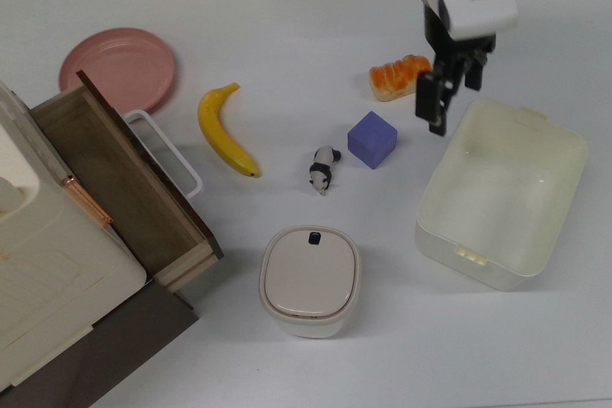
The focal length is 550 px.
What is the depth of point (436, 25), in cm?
56.6
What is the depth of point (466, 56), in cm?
62.2
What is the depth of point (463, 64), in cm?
61.0
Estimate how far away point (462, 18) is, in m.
0.493
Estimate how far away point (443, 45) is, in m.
0.579
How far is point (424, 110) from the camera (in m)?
0.623
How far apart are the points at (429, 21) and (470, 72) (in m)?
0.144
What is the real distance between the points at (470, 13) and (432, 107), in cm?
13.3
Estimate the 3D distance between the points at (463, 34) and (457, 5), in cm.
2.6
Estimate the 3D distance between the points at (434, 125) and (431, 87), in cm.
7.2
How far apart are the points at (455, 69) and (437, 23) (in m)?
0.066
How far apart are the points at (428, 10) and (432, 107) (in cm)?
10.3
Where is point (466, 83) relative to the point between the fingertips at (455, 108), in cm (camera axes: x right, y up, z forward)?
1.8, 3.6, 1.9
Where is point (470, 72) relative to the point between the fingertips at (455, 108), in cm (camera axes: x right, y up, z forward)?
2.0, 4.6, 0.2
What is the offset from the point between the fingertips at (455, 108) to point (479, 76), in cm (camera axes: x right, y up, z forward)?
3.1, 4.1, -0.3
